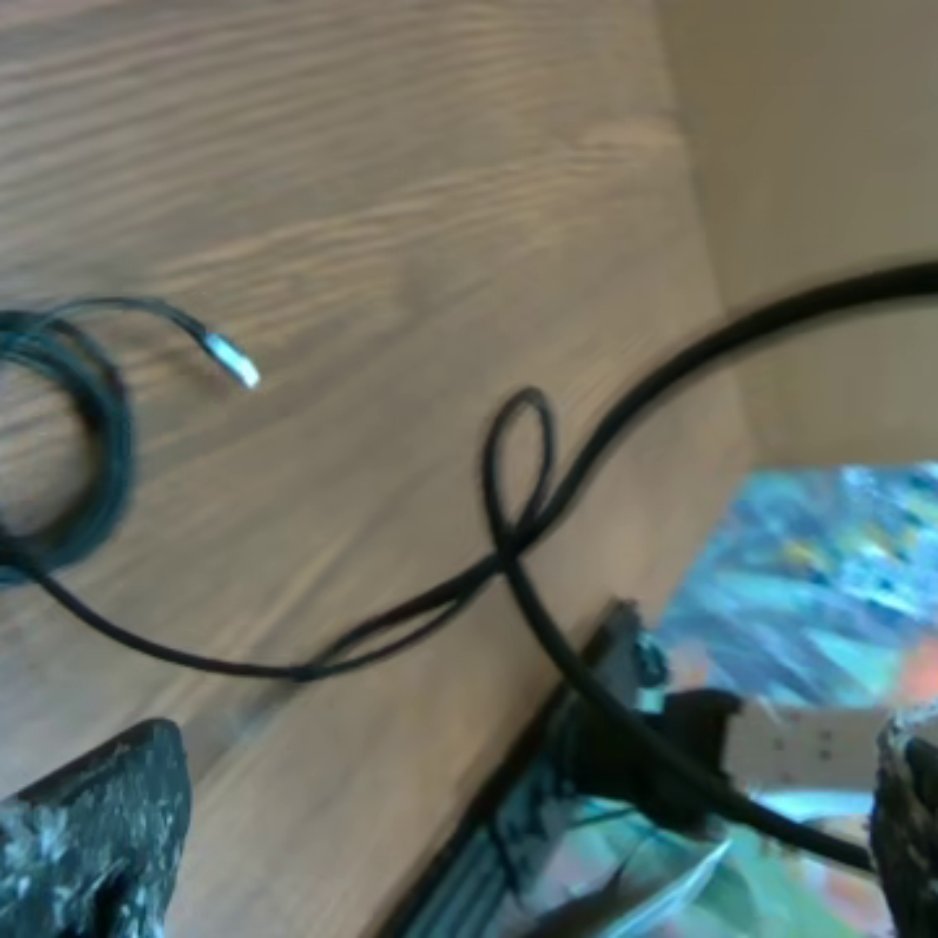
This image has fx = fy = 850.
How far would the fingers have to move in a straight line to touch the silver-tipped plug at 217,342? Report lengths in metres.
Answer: about 0.36 metres
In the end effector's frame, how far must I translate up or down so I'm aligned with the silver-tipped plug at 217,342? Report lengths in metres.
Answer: down by 0.05 metres
